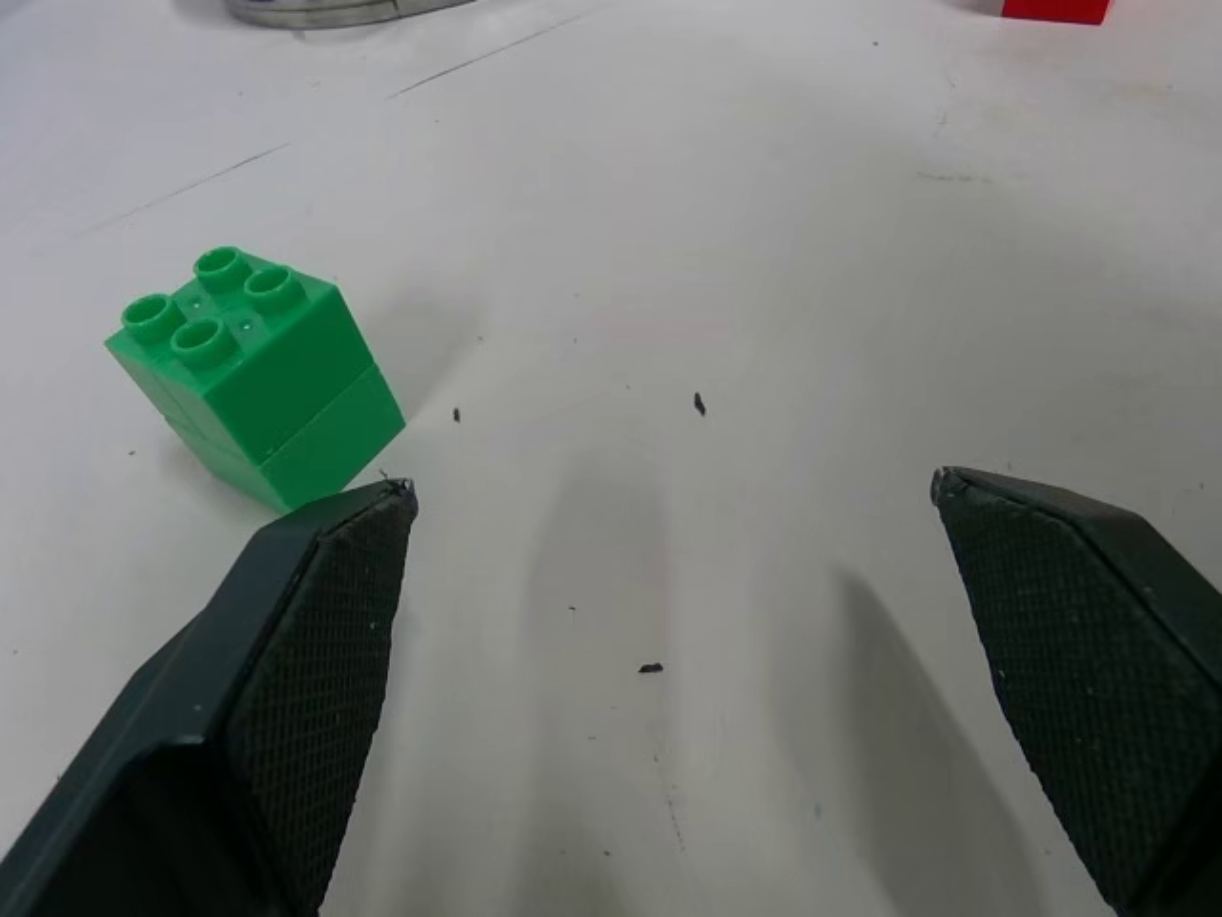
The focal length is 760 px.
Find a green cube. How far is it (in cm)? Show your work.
Location: (254, 375)
Edge pixels: (191, 280), (350, 476)
Size in pixels = √((350 - 191)² + (476 - 280)²) = 252 px
Actual size ≈ 4.5 cm
Depth = focal length · actual size / size in pixels = 760 · 4.5 / 252 = 13.6 cm
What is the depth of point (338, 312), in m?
0.133
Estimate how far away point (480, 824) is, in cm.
10.5
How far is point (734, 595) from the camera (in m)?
0.126
